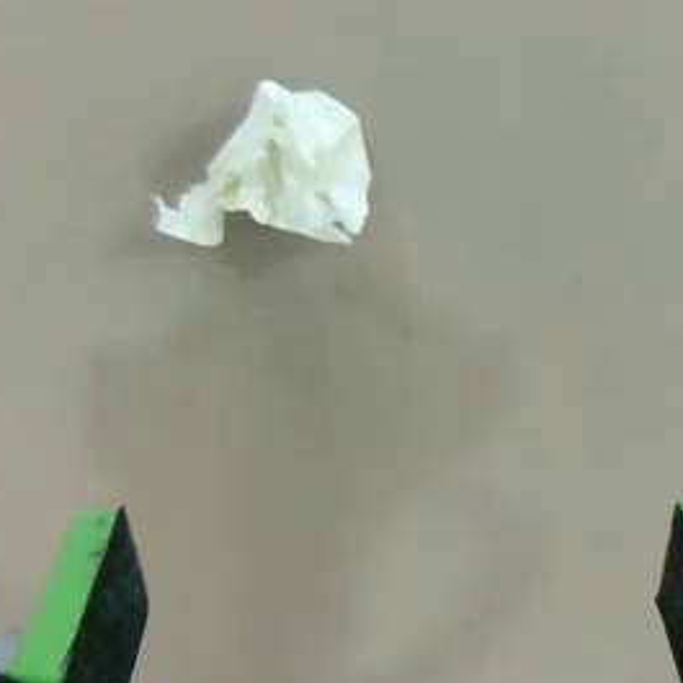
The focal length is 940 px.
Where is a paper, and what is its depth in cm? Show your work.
Location: (295, 166)
Opposite edges: (260, 83), (263, 223)
Size in pixels = √((263 - 260)² + (223 - 83)²) = 140 px
Physical size ≈ 5.2 cm
Depth = focal length × physical size / size in pixels = 940 × 5.2 / 140 = 34.9 cm
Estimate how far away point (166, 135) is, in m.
0.356
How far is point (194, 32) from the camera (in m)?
0.358
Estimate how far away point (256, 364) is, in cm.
36.1
